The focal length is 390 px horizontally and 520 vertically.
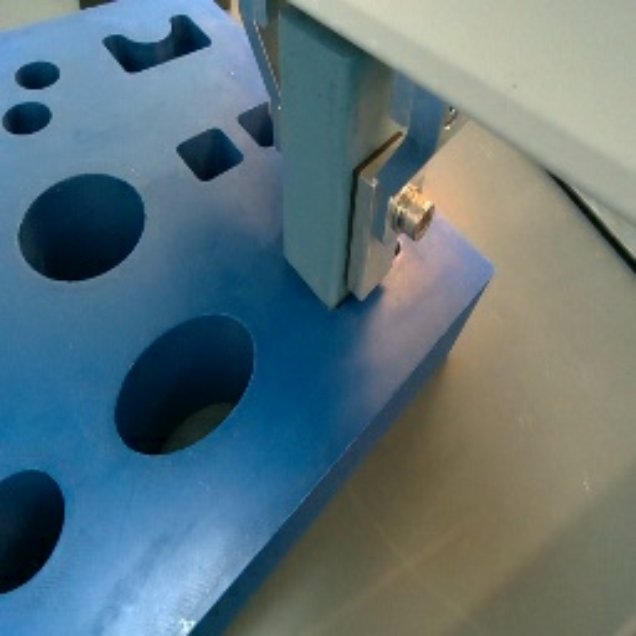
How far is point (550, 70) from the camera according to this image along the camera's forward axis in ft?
0.21

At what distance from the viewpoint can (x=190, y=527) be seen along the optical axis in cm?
10.2

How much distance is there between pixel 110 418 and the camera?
0.371 ft

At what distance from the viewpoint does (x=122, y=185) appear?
0.521 feet

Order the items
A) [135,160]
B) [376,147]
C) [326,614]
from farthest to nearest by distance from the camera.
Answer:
[135,160]
[326,614]
[376,147]

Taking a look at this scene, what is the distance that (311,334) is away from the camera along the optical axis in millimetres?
134

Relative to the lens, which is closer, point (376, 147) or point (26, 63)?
point (376, 147)

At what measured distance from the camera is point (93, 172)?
0.16 meters

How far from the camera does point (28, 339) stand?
0.401 ft

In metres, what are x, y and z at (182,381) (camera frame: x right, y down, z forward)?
(-0.049, 0.017, 0.148)

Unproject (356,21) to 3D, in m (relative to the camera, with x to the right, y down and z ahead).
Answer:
(0.009, -0.046, 0.079)

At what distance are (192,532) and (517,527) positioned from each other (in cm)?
13.9

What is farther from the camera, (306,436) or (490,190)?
(490,190)

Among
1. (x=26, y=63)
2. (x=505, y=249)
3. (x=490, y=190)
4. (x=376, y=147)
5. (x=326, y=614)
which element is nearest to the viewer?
(x=376, y=147)

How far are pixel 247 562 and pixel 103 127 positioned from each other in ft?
0.50

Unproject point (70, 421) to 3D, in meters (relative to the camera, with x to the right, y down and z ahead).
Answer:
(-0.069, 0.022, 0.112)

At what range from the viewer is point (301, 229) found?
5.24 inches

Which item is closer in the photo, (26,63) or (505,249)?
(26,63)

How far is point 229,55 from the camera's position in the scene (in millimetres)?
210

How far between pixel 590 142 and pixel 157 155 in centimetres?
15.5

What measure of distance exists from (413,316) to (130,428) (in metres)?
0.10

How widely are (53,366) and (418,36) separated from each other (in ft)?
0.40

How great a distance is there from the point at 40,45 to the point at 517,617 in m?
0.29
